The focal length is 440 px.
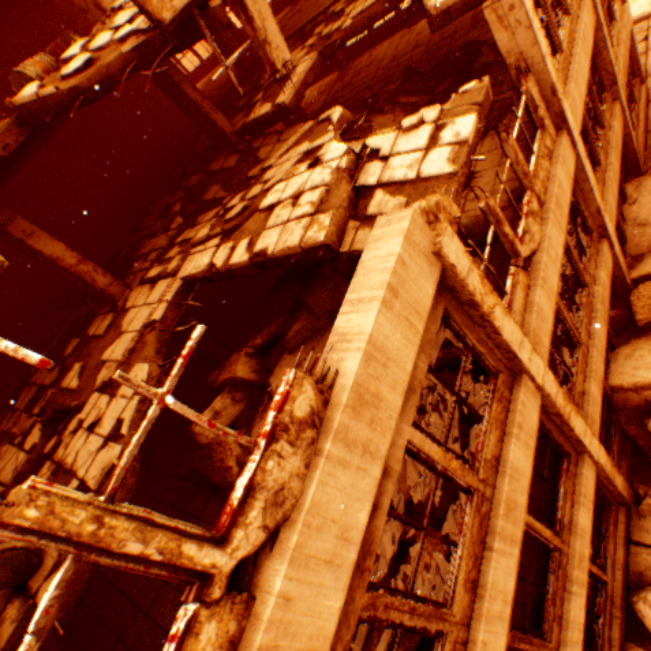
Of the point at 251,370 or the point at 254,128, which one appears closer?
the point at 251,370

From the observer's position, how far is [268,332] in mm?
8366

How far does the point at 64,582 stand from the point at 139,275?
807 cm

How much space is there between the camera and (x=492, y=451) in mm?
5129

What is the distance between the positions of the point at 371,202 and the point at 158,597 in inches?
306

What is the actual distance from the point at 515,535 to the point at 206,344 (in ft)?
24.9

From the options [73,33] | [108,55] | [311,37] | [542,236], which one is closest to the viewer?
[108,55]

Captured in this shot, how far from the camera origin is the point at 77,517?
2.15 metres

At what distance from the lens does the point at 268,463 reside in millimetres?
2896

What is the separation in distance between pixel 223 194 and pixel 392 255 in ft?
24.5

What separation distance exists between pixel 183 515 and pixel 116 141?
14.3 meters

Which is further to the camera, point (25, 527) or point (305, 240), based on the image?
point (305, 240)

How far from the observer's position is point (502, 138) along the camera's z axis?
6.20 meters

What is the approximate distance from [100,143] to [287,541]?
1774cm

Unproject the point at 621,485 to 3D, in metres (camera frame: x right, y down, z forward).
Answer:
(6.20, 3.33, 8.72)

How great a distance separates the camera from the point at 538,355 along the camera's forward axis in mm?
5846

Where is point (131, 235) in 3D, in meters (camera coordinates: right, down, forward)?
(-5.24, -2.48, 12.37)

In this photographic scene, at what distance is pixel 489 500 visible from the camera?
16.4 ft

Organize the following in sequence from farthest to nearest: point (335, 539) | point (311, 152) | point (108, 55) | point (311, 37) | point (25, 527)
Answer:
point (311, 37) → point (311, 152) → point (108, 55) → point (335, 539) → point (25, 527)

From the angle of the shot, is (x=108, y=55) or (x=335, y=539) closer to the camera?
(x=335, y=539)

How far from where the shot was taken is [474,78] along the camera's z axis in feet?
32.0

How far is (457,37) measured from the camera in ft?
42.7

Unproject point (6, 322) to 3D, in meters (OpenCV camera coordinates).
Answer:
(-9.87, -0.10, 14.41)
